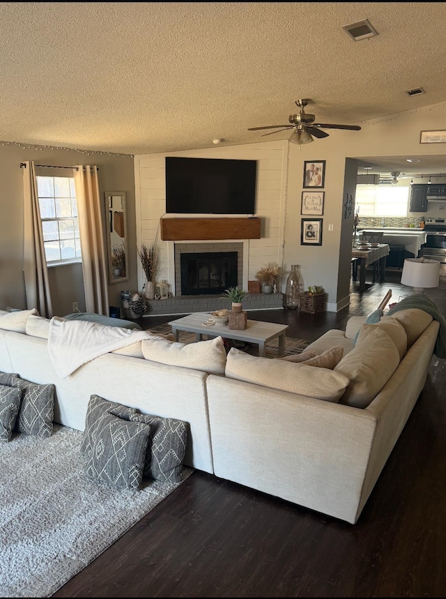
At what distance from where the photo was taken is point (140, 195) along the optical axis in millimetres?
6805

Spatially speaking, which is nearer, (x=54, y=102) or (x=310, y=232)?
(x=54, y=102)

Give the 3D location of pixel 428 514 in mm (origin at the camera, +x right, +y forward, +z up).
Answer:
(1088, 2416, -1134)

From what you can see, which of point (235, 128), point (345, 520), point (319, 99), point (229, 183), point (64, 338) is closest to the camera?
point (345, 520)

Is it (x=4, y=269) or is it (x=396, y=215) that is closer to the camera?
(x=4, y=269)

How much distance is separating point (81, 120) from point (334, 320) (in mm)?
4122

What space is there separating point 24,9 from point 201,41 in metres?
1.08

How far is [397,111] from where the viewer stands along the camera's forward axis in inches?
226

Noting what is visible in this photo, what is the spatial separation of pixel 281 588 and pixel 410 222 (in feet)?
39.2

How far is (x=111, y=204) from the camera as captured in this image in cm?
643

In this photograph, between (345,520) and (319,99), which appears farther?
(319,99)

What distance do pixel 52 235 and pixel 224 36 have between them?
3.73 metres

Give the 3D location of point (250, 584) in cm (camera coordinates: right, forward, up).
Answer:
(12, 195, -121)

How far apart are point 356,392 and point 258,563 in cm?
93

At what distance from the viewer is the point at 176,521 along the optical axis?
234 centimetres

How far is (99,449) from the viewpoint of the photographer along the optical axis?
8.52 feet

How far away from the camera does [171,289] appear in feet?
23.0

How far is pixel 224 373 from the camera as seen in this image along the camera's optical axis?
2635mm

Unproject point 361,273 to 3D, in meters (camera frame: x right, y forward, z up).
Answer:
(2.53, 8.35, 0.48)

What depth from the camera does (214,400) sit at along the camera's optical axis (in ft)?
8.23

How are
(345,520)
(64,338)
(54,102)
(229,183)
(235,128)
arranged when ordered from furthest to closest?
(229,183) > (235,128) > (54,102) > (64,338) > (345,520)

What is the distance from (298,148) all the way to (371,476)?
17.6ft

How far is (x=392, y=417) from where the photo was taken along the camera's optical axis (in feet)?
8.20
